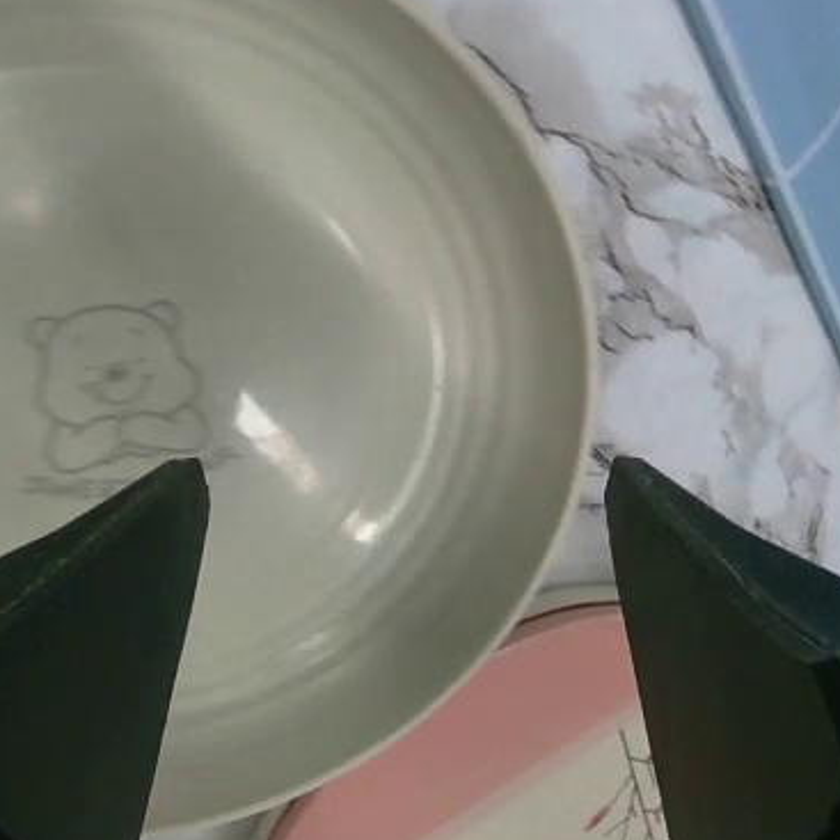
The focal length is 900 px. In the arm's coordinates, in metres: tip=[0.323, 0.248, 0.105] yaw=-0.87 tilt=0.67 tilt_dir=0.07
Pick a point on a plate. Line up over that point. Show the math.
Plate: pixel (520, 797)
Going straight down, the gripper lands at: (286, 356)
Error right in the image ≈ 0.070 m
Error up in the image ≈ -0.169 m
Image right, in the arm's axes = (cos(yaw), sin(yaw)) = (cos(-0.87), sin(-0.87)) = (0.645, -0.764)
Image up, in the arm's axes = (-sin(yaw), cos(yaw)) = (0.764, 0.645)
Move = error right × image right + error up × image up = 0.070 × (0.645, -0.764) + (-0.169) × (0.764, 0.645) = (-0.084, -0.162) m
New position = tip + move = (0.323, 0.248) + (-0.084, -0.162) = (0.239, 0.086) m
Distance to move = √((-0.084)² + (-0.162)²) = 0.182 m
Lined up already (within 0.02 m)? 0.182 ≥ 0.02, so no
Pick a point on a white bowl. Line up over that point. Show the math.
White bowl: pixel (94, 184)
Going straight down, the gripper lands at: (286, 356)
Error right in the image ≈ -0.036 m
Error up in the image ≈ 0.041 m
Image right, in the arm's axes = (cos(yaw), sin(yaw)) = (cos(-0.87), sin(-0.87)) = (0.645, -0.764)
Image up, in the arm's axes = (-sin(yaw), cos(yaw)) = (0.764, 0.645)
Move = error right × image right + error up × image up = -0.036 × (0.645, -0.764) + 0.041 × (0.764, 0.645) = (0.008, 0.054) m
New position = tip + move = (0.323, 0.248) + (0.008, 0.054) = (0.331, 0.302) m
Distance to move = √(0.008² + 0.054²) = 0.055 m
Lined up already (within 0.02 m)? 0.055 ≥ 0.02, so no
